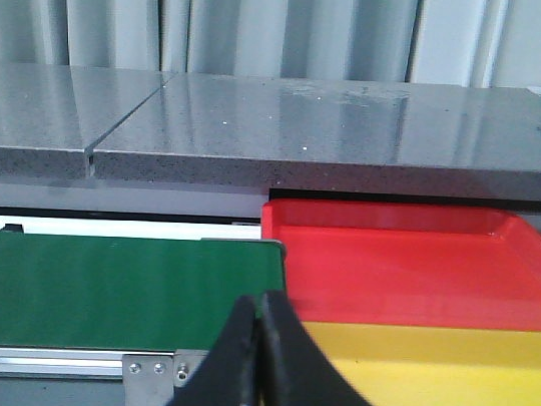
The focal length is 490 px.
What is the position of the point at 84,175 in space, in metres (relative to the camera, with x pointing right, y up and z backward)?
(-0.230, 0.033, -0.605)

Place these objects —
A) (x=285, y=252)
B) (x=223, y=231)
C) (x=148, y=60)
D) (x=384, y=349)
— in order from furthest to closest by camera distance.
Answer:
(x=148, y=60) → (x=223, y=231) → (x=285, y=252) → (x=384, y=349)

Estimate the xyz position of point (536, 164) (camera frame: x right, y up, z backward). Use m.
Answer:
(0.330, 0.048, -0.629)

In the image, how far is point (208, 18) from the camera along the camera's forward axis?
116.2cm

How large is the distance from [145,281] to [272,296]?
0.297 m

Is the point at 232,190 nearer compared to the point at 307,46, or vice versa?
the point at 232,190

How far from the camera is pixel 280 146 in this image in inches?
25.53

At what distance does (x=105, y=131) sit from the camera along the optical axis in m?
0.670

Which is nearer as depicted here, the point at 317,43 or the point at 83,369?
the point at 83,369

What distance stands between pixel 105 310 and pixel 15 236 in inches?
5.86

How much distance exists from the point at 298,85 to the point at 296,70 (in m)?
0.175

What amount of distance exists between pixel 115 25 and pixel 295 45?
431 mm

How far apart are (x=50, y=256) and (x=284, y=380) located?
0.386 meters

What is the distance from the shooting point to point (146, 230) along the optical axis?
61.8 centimetres

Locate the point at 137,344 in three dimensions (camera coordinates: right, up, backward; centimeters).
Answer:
(-8.6, -9.2, -32.1)

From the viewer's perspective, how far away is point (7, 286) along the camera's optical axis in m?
0.372

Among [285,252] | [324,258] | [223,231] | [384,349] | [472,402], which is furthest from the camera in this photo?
[223,231]

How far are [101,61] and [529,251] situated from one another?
1.037m

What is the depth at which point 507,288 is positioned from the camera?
1.738 feet

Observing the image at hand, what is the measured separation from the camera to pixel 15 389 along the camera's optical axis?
1.221 ft

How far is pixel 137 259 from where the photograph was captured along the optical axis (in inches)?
16.44

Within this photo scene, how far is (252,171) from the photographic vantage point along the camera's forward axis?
60.6cm

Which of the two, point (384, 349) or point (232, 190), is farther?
point (232, 190)
